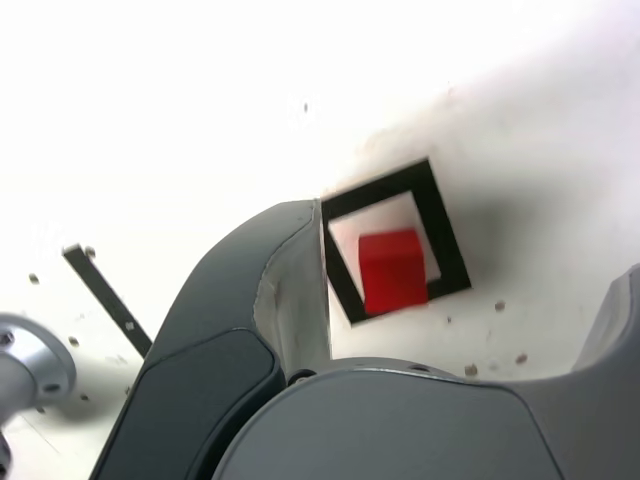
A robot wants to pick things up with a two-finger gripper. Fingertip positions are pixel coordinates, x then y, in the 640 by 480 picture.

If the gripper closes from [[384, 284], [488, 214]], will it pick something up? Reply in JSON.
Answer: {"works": false, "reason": "finger_hits_object"}

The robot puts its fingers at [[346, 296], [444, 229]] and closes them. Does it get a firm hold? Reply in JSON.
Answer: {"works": true}

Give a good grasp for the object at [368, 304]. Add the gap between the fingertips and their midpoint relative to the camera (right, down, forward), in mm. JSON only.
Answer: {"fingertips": [[346, 267], [436, 256]], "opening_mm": 62, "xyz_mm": [52, 15, 274]}

